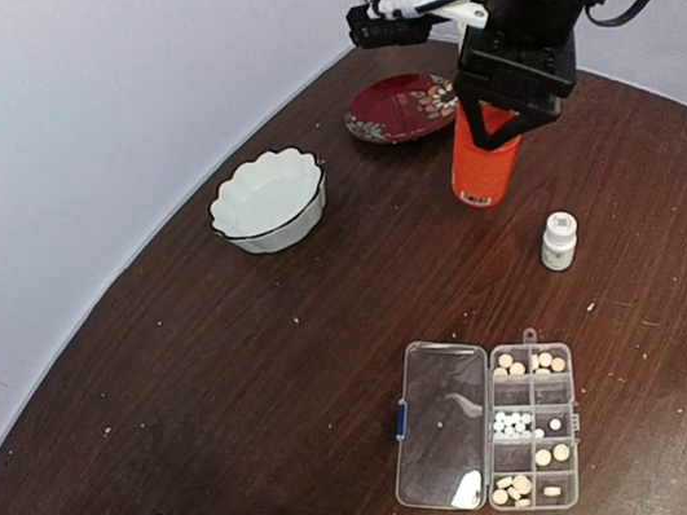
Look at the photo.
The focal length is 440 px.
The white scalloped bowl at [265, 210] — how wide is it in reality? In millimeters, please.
132

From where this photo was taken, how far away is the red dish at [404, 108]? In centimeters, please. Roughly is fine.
52

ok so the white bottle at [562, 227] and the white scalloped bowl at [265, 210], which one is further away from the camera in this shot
white scalloped bowl

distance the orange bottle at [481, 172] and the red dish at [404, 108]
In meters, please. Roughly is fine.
0.25

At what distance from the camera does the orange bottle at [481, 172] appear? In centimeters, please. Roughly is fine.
34

